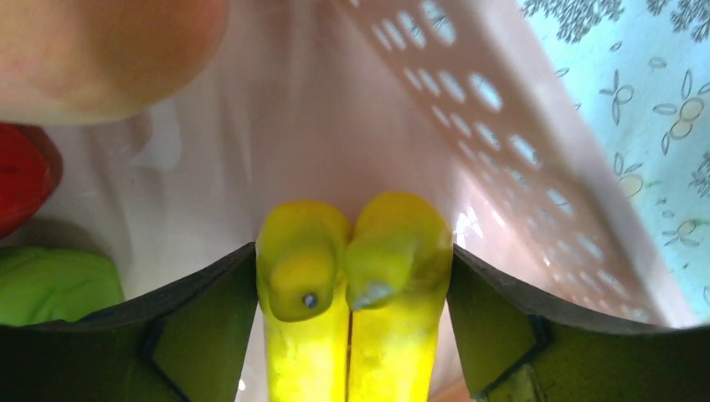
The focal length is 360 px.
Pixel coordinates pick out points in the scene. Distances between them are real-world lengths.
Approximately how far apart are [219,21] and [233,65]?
4.3cm

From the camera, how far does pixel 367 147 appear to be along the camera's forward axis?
13.6 cm

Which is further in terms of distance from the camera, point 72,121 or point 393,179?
point 393,179

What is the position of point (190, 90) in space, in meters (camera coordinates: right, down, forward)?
(-0.057, -0.039, 0.123)

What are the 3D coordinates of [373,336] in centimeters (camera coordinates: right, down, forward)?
(0.5, 4.2, 11.5)

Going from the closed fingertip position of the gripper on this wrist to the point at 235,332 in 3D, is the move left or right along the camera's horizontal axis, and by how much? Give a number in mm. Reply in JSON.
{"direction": "left", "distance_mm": 35}

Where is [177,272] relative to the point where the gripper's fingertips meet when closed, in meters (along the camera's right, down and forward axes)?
(-0.073, 0.010, 0.001)

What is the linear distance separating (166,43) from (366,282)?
7.0 cm

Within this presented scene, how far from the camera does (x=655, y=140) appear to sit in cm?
14.9

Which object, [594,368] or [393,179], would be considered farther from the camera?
[393,179]

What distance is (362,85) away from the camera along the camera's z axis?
0.13 meters

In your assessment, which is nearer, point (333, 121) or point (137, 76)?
point (137, 76)

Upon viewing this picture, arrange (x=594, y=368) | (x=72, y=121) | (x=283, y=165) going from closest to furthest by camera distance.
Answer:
(x=594, y=368), (x=72, y=121), (x=283, y=165)

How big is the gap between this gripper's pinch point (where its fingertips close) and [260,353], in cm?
7.2

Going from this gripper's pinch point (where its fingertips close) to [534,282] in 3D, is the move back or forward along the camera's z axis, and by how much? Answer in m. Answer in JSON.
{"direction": "forward", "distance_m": 0.020}

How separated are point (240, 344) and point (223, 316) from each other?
2.0 cm

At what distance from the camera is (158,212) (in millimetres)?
139

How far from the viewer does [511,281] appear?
10.0 centimetres

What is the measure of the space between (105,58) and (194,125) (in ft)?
0.21

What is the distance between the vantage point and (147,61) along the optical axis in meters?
0.07

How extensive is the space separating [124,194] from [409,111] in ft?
0.36

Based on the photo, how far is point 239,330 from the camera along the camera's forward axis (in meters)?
0.11

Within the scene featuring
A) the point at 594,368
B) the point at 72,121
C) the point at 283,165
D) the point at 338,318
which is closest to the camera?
the point at 594,368

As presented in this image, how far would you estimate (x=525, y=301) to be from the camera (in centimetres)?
8.4

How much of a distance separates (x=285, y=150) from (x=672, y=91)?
15.4cm

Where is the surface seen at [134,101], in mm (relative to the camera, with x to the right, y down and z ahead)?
(-47, -22, 76)

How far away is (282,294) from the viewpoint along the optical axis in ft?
0.31
